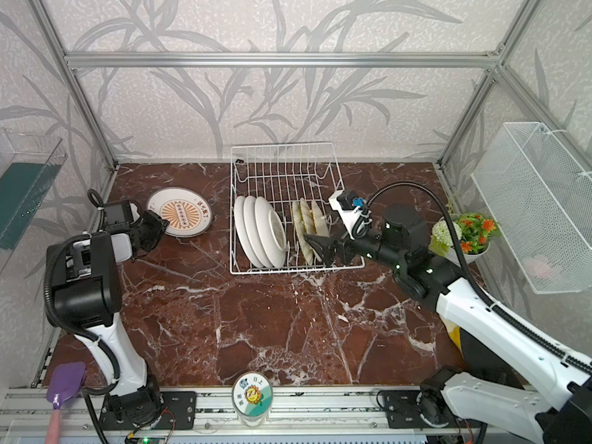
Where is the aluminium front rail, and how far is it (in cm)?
(11, 407), 76.5 cm
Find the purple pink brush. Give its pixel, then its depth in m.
(68, 377), 0.799 m
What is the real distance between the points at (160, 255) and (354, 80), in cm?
76.8
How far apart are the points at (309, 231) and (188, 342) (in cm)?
40.1
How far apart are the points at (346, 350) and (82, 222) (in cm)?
85.7
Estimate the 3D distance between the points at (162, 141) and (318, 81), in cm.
56.5
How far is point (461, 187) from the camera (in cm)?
120.0
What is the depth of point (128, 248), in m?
0.74
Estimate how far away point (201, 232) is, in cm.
102.0
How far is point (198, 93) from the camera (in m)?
1.07
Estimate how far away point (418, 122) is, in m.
1.17
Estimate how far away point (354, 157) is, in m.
1.28
